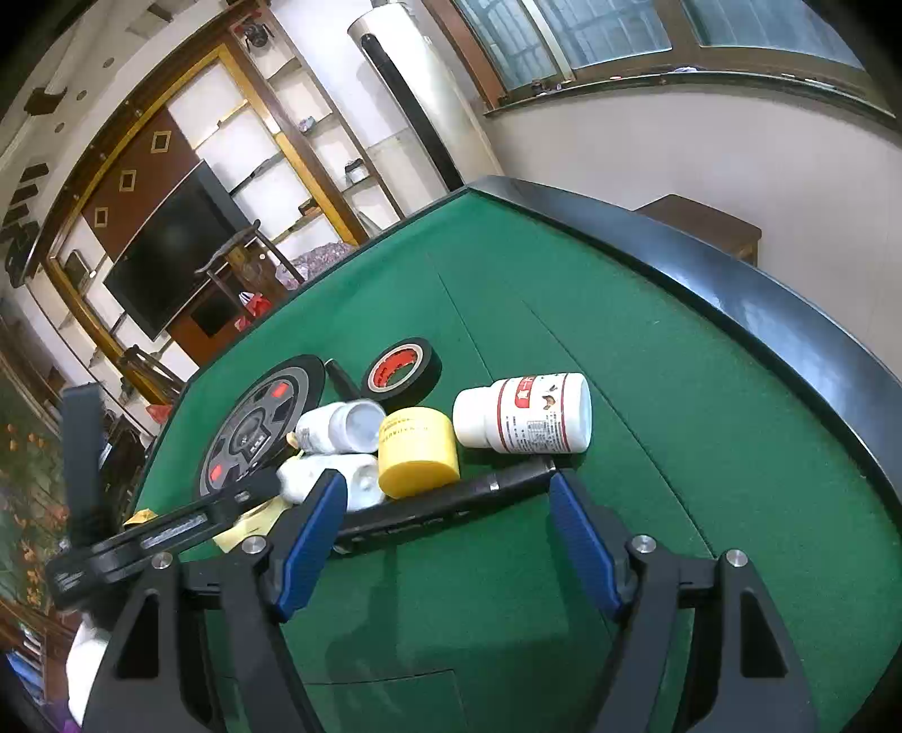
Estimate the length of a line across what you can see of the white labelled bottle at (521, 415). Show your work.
True span ≈ 3.5 cm
Endpoints: (520, 377), (523, 454)
Span in pixels = √((523 − 520)² + (454 − 377)²) = 77 px
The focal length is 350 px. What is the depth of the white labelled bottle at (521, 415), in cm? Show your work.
Distance = focal length × true span ÷ span in pixels = 350 × 3.5 ÷ 77 = 15.9 cm
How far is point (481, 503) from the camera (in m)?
0.148
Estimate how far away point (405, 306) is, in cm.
35.9
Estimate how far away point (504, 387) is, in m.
0.158
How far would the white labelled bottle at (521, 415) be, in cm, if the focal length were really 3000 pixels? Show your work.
Distance = focal length × true span ÷ span in pixels = 3000 × 3.5 ÷ 77 = 136.4 cm
